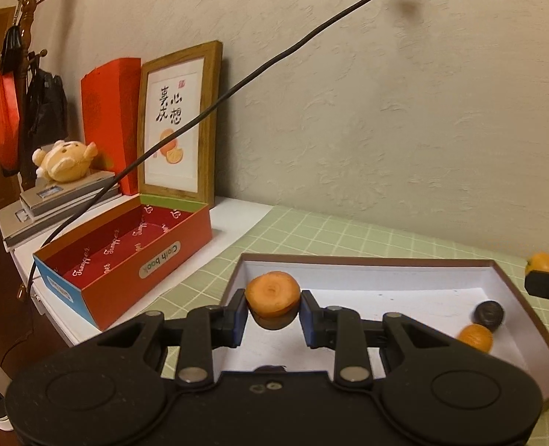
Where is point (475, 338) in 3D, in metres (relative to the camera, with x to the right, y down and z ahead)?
(0.186, 0.105, 0.185)

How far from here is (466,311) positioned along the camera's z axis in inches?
10.07

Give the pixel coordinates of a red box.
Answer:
(127, 254)

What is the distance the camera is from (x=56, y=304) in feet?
0.894

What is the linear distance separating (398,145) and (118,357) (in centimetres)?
47.1

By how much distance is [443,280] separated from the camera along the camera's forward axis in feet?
0.957

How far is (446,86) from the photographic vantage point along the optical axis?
338mm

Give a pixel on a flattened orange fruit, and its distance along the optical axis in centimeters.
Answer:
[272,294], 14.1 centimeters

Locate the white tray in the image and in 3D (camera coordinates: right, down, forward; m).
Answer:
(359, 274), at (0.097, 0.059, 0.301)

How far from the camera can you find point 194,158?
538 millimetres

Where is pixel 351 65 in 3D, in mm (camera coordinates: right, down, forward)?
(130, -269, 399)

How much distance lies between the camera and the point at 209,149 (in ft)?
1.681

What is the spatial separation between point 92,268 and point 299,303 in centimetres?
36.5

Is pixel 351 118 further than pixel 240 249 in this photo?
Yes

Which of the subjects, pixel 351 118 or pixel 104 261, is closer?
pixel 104 261

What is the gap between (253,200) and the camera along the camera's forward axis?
1.973ft

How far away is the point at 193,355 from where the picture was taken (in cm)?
6.9

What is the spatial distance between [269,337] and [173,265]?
0.174 metres

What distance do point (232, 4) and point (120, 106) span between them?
14.12 inches

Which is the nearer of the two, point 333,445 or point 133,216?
point 333,445
